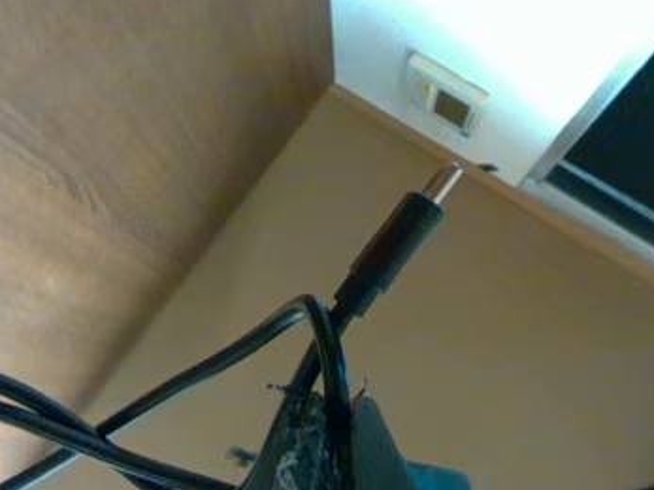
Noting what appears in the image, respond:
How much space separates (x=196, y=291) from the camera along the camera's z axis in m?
0.991

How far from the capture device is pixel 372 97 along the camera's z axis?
3.391 feet

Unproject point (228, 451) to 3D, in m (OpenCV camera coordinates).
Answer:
(-0.144, 0.305, 0.929)

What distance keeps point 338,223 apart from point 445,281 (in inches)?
7.76

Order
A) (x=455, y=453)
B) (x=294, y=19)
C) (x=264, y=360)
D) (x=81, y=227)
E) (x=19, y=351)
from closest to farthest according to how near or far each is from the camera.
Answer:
1. (x=81, y=227)
2. (x=19, y=351)
3. (x=294, y=19)
4. (x=455, y=453)
5. (x=264, y=360)

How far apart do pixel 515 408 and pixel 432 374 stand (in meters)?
0.131

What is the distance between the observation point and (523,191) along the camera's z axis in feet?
3.288

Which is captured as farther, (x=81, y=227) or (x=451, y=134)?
(x=451, y=134)

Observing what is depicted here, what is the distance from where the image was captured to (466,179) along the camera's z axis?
1013 millimetres

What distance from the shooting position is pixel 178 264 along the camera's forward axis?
3.052ft

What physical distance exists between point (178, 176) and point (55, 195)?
0.206 meters

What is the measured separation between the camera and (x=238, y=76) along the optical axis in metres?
0.733

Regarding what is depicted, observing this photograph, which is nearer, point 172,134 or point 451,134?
point 172,134

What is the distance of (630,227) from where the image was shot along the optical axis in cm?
95.4

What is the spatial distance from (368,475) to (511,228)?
0.965m

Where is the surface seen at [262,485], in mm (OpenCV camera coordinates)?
(-7, 26, 68)

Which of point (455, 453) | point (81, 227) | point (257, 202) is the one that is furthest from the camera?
point (257, 202)

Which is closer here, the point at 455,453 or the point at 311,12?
the point at 311,12

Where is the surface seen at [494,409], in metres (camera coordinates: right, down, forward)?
(0.250, 0.244, 0.914)

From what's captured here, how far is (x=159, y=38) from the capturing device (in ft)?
1.828

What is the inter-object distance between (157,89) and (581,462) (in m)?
0.766

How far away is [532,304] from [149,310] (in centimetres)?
58.8

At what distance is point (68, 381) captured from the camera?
837 millimetres
